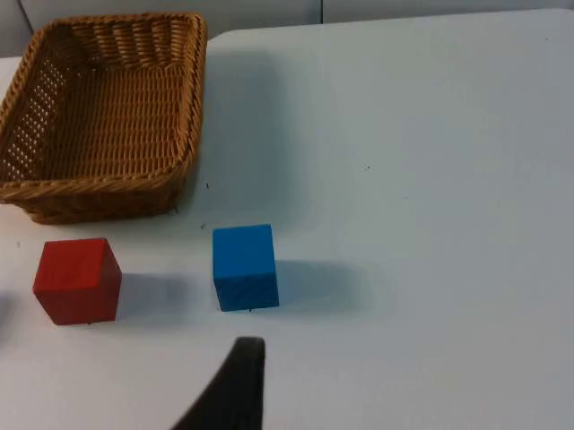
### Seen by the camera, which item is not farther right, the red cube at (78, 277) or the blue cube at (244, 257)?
The red cube.

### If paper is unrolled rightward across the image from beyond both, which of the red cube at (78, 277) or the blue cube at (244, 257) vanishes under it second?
The blue cube.

